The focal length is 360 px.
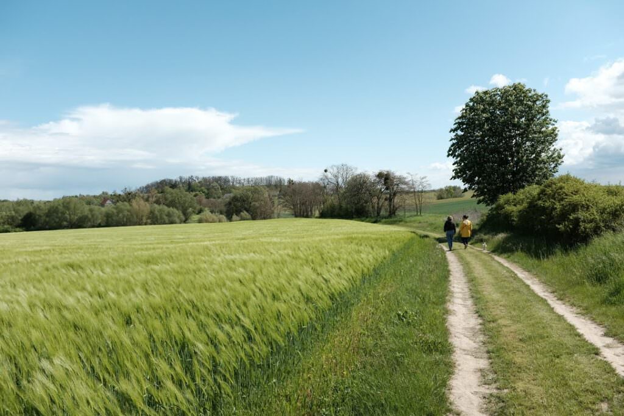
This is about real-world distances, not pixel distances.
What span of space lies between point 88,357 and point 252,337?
1723 mm

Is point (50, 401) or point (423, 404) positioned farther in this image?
point (423, 404)

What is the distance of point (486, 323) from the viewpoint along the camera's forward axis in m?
7.89

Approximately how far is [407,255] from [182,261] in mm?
10356

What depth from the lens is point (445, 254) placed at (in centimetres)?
2009

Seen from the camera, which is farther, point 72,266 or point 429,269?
point 429,269

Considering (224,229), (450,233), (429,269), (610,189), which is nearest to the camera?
(429,269)

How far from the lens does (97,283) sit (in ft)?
17.1

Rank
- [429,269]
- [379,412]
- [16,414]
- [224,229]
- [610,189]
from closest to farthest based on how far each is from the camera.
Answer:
[16,414]
[379,412]
[429,269]
[610,189]
[224,229]

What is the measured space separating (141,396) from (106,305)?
1.76 m

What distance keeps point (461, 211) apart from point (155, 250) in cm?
5446

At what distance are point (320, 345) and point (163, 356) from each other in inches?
90.0

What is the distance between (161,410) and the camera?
299 centimetres

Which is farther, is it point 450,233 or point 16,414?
point 450,233

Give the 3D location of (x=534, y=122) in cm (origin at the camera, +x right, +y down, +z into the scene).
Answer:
(1916, -739, 3112)

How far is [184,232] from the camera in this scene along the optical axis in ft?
131

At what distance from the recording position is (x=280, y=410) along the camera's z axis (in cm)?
368

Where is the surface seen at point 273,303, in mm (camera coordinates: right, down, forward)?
(-549, 1369, 5211)

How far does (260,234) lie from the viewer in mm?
31984

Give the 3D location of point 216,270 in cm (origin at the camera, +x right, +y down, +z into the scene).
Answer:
(-171, 112, 648)

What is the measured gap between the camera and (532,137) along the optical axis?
30.9m

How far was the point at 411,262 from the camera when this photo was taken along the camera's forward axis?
14086 millimetres

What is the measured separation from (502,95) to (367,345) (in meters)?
33.4
